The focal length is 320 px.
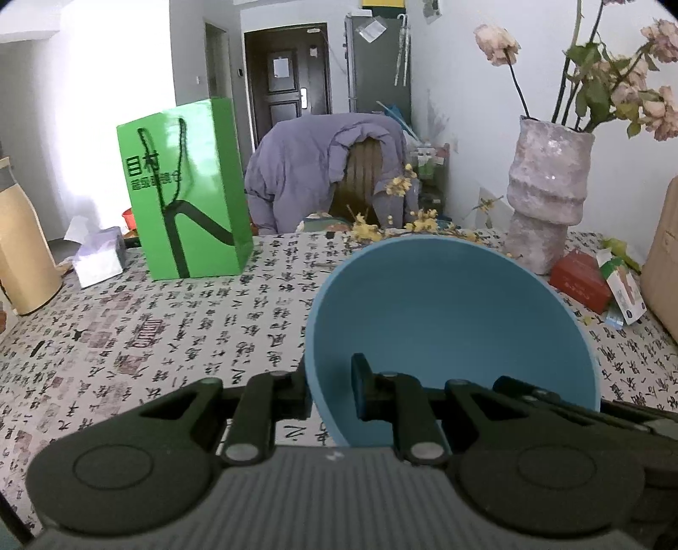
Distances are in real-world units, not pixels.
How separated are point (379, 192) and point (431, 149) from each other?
109.4 cm

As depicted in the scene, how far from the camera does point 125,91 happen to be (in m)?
2.045

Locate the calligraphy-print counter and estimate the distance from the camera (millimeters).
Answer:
(178, 330), 400 millimeters

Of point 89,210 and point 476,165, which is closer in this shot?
point 476,165

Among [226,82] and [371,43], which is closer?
[371,43]

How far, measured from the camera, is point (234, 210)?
48.3 cm

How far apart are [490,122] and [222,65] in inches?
143.00

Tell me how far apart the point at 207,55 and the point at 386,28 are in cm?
204.7

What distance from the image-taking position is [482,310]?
199 millimetres

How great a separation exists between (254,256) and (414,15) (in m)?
2.780

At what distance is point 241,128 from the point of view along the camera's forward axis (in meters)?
4.056

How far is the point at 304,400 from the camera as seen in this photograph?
0.325 feet

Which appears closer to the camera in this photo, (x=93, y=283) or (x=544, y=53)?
(x=93, y=283)

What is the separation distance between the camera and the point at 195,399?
0.080 m

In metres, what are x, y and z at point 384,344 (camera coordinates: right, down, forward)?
(0.031, 0.040, 0.200)

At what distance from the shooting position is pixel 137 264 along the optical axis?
1.885 ft

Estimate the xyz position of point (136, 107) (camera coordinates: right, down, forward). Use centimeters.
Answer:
(-183.0, -160.6, 215.7)

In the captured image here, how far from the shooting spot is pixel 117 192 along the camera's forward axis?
2.610 meters
